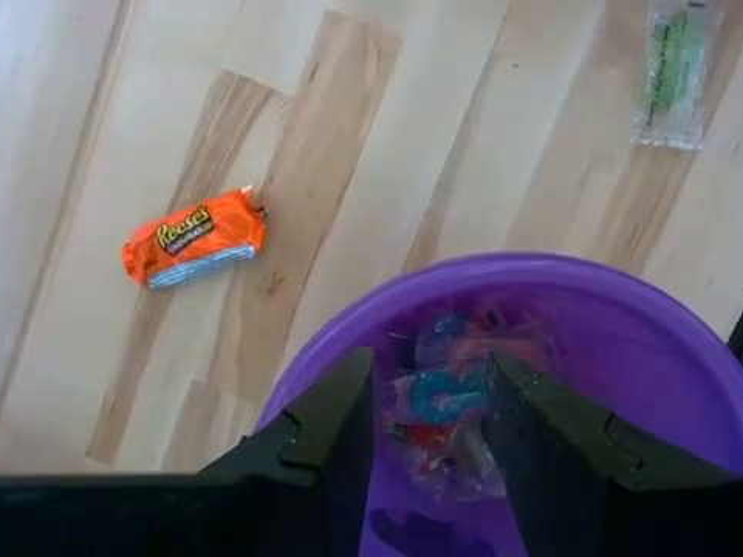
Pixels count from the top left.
1. The purple cup at (661, 364): nearer than 8 inches to the end effector's fingertips?
Yes.
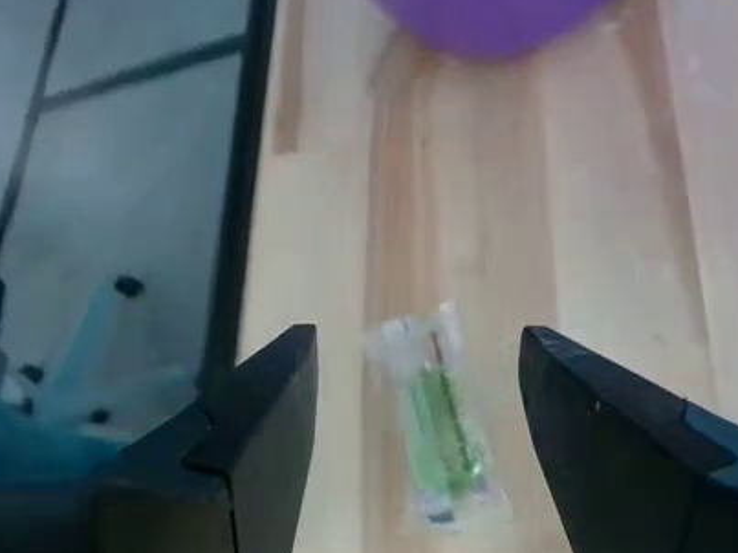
2. The green candy packet at (436, 429): nearer than 6 inches to the end effector's fingertips?
Yes.
